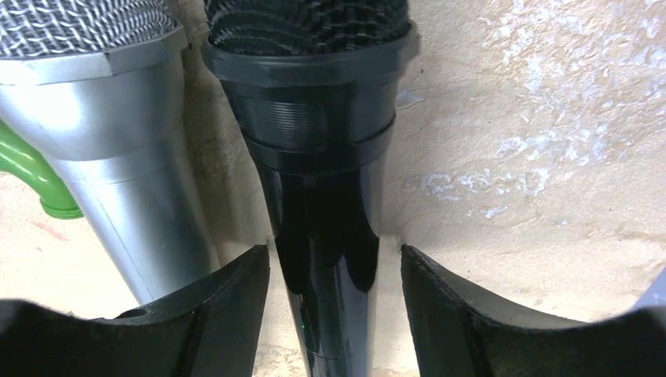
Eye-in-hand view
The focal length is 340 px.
Is pulling the black microphone at (x=306, y=59) to the left in the photo a way to move it away from the silver microphone at (x=93, y=86)? No.
Which appears later when sweeping across the photo from left to right, the silver microphone at (x=93, y=86) or the black microphone at (x=306, y=59)? The black microphone.
Cropping in from just one edge, from which edge, bottom or top, would the green fitting at (x=23, y=162) survive longer than the black microphone at (x=306, y=59)? Top.
Suppose the photo is turned upside down. Does the green fitting at (x=23, y=162) end up nearer the bottom than the silver microphone at (x=93, y=86)? No.
If a background remover erased everything farther away than the nearer of the silver microphone at (x=93, y=86) and the green fitting at (x=23, y=162), would the silver microphone at (x=93, y=86) survive? Yes.
Suppose the robot wants the green fitting at (x=23, y=162) dead centre in its view. Should it rotate the camera left or right? Left.
